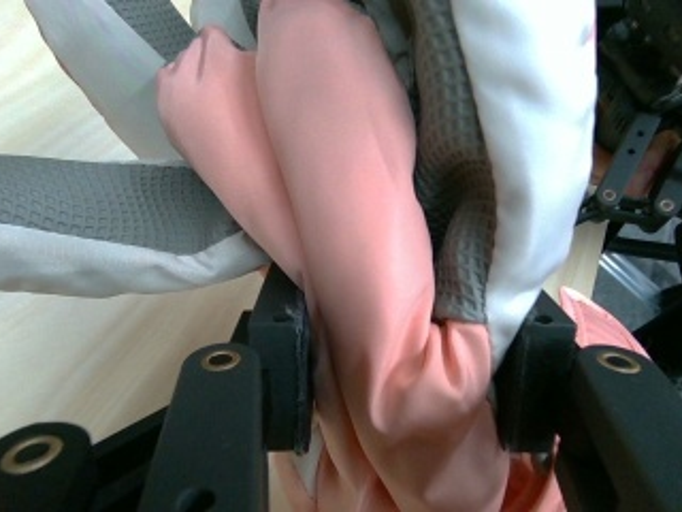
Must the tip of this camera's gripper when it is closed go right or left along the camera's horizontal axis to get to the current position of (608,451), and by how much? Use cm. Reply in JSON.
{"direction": "right", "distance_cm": 2.2}

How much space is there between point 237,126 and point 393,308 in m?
0.04

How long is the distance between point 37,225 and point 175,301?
0.439 feet

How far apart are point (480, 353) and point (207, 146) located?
0.06 m

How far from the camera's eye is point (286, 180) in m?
0.08

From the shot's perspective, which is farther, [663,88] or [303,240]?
[663,88]

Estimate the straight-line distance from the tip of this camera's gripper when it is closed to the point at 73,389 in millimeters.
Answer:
142

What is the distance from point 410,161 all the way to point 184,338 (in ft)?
0.53

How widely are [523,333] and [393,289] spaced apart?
0.02 meters

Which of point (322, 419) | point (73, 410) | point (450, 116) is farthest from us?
point (73, 410)

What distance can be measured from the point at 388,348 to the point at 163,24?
7.9 centimetres

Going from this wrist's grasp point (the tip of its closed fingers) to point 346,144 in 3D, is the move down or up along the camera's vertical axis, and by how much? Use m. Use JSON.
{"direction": "up", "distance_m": 0.025}

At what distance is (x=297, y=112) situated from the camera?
72 mm

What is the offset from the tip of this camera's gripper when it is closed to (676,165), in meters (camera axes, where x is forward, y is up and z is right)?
(0.090, 0.048, 0.139)

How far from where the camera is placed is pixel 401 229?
0.235 feet

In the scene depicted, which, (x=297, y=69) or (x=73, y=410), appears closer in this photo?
(x=297, y=69)

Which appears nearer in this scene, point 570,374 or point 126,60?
point 570,374

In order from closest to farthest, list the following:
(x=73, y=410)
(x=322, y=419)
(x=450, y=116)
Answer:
(x=450, y=116) < (x=322, y=419) < (x=73, y=410)

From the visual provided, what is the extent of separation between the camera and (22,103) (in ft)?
0.71

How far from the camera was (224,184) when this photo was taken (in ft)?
0.27

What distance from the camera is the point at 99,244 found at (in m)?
0.08

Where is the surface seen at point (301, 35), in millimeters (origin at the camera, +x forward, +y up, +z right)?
(71, 34, -6)

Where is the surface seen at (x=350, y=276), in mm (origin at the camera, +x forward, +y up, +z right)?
(73, -3, 2)

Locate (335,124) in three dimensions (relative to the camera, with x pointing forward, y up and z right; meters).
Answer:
(0.071, 0.020, -0.001)

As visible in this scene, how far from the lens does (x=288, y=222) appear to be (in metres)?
0.08

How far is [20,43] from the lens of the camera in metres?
0.23

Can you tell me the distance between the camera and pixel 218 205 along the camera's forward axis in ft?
0.31
